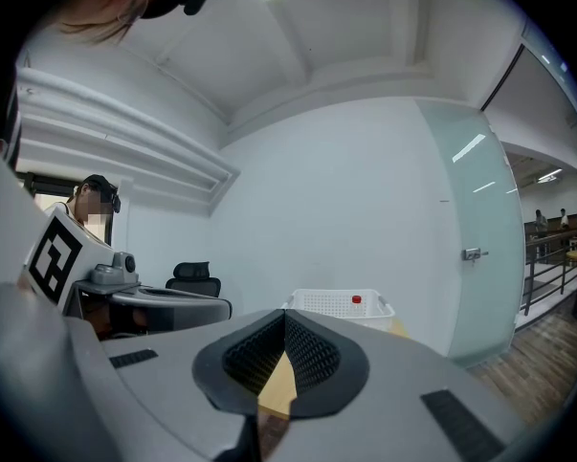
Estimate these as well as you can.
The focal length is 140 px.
How far off is pixel (352, 149) from whoever took this picture?
1064 millimetres.
what is distance of pixel (314, 187) to the camera
1168 millimetres.
Relative to the camera, is pixel (291, 103) nearer than pixel (387, 125)?
No.
Is the camera more than 600 millimetres away from pixel (328, 199)?
Yes.
how far pixel (317, 190) from pixel (291, 103)
1263 millimetres.
Camera distance of pixel (176, 242)?
1260 millimetres.
